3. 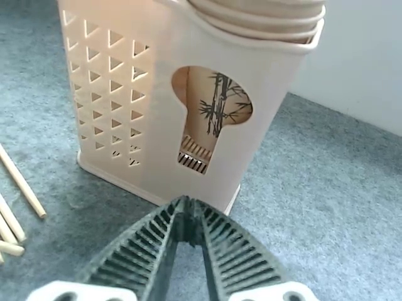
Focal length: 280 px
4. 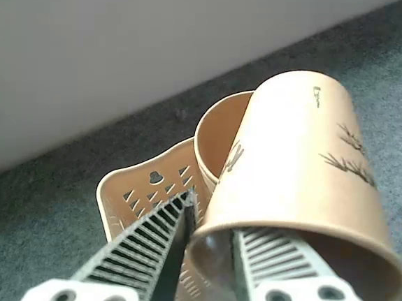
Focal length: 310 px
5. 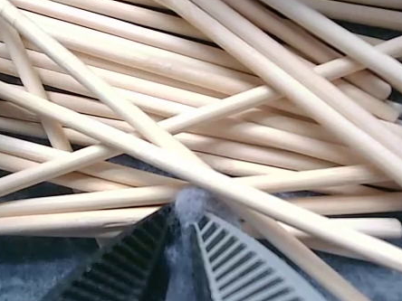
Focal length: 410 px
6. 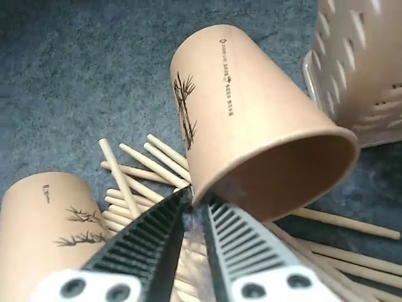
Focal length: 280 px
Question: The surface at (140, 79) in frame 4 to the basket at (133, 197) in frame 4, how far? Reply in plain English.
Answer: approx 240mm

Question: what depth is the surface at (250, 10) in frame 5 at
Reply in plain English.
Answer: Close to 132mm.

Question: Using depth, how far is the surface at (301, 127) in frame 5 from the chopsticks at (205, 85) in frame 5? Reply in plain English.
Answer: Close to 33mm.

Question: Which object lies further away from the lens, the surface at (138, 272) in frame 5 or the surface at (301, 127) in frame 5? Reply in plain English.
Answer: The surface at (301, 127) in frame 5 is more distant.

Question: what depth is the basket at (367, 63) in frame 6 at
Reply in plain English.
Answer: About 102mm.

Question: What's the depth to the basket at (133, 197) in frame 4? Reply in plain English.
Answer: Estimated at 254mm.

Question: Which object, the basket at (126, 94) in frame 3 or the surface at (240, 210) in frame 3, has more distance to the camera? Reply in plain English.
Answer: Looks like the surface at (240, 210) in frame 3.

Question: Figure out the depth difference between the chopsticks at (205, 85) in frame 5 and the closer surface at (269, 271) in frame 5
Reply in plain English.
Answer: My estimate is 43mm.

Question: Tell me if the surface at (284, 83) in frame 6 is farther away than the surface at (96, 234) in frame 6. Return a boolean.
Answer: False

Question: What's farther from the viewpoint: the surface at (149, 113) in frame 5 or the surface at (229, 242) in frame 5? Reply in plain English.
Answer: Probably the surface at (149, 113) in frame 5.

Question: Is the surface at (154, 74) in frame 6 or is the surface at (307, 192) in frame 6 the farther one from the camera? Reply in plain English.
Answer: Farther: the surface at (154, 74) in frame 6

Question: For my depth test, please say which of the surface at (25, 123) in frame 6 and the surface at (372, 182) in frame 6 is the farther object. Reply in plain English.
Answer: The surface at (25, 123) in frame 6 is further away.

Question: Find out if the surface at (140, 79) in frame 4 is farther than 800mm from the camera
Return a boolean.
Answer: False

